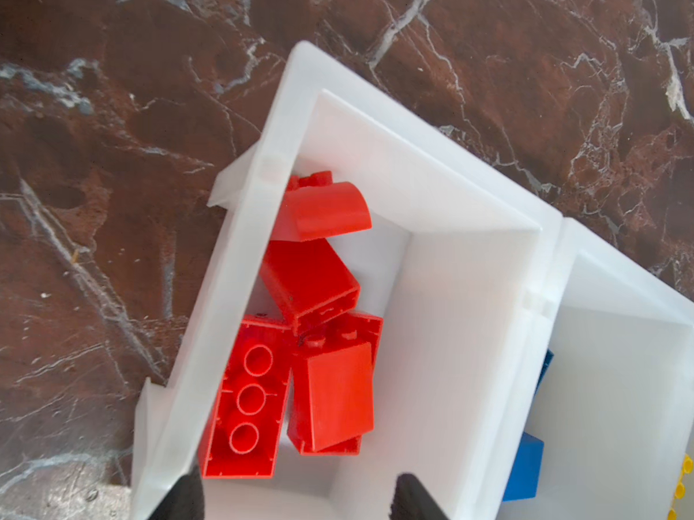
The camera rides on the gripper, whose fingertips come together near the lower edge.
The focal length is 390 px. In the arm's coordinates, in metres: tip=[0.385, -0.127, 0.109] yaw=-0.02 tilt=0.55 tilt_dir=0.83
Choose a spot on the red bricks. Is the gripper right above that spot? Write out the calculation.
Red bricks: pixel (309, 338)
Where the gripper would land: (225, 392)
Offset right in the picture ≈ 0.034 m
Offset up in the picture ≈ 0.022 m
Picture right, in the arm's axes = (cos(yaw), sin(yaw)) = (cos(-0.02), sin(-0.02)) = (1.000, -0.020)
Picture up, in the arm's axes = (-sin(yaw), cos(yaw)) = (0.020, 1.000)
Move = offset right * picture right + offset up * picture up = 0.034 * (1.000, -0.020) + 0.022 * (0.020, 1.000) = (0.034, 0.021) m
New position = tip + move = (0.385, -0.127) + (0.034, 0.021) = (0.419, -0.106) m
Distance to move = sqrt(0.034^2 + 0.021^2) = 0.040 m
Lined up (within 0.02 m)? 0.040 >= 0.02, so no
